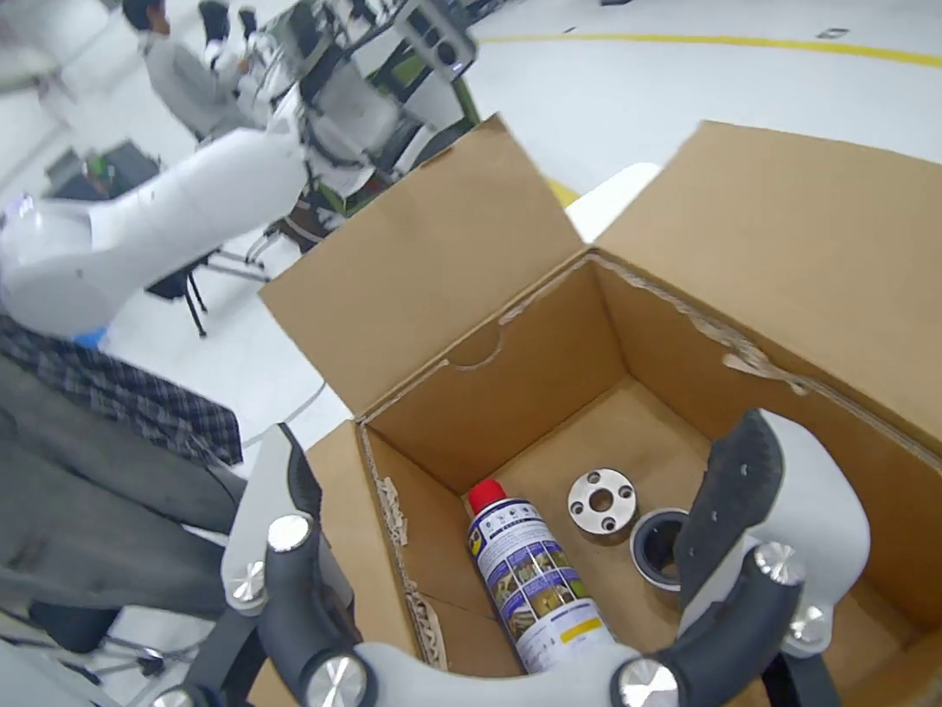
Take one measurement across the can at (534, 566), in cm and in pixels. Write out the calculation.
Actual size ≈ 6.3 cm
Edges: (487, 590), (564, 551)
Size in the image = √((564 − 487)² + (590 − 551)²) = 86 px
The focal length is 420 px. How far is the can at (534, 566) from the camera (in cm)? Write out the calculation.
Depth = focal length × actual size ÷ size in the image = 420 × 6.3 ÷ 86 = 30.8 cm
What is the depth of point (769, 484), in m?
0.076
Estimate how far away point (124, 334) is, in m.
3.230
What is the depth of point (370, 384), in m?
0.327
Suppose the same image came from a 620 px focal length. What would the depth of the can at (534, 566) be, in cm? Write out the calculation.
Depth = focal length × actual size ÷ size in the image = 620 × 6.3 ÷ 86 = 45.4 cm
